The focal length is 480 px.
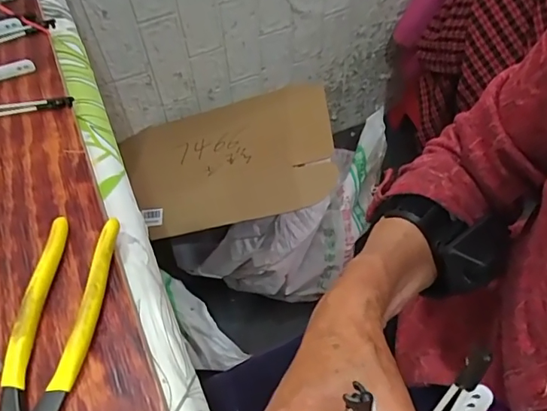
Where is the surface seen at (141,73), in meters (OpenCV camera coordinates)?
(-0.287, -0.286, 1.060)

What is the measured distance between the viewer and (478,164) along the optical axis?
0.35 meters

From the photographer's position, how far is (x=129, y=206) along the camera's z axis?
397 millimetres

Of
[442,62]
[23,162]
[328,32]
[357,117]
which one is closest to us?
[23,162]

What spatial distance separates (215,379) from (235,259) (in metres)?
0.42

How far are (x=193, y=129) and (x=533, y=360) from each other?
89.2 centimetres

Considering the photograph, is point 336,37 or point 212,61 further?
point 336,37

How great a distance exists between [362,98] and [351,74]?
0.383ft

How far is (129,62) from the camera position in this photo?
103.2cm

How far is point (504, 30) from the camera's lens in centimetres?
90.7

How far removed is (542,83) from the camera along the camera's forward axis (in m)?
0.30

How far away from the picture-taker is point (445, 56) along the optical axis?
1.02 metres

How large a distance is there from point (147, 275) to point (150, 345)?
0.198ft

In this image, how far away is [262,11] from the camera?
1.11 metres

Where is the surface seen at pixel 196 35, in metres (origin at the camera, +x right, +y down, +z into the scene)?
(-0.169, -0.372, 1.072)

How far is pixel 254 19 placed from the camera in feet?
3.71

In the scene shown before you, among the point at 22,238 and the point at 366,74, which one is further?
the point at 366,74

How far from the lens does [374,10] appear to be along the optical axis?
4.009 ft

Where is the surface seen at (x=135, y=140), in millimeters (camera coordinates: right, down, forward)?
(-322, -152, 1139)

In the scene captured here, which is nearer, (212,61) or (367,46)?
(212,61)

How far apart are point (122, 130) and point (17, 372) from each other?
0.92 m

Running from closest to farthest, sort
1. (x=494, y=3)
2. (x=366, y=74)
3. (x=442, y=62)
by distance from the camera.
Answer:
(x=494, y=3) < (x=442, y=62) < (x=366, y=74)

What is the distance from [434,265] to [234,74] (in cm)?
92.3
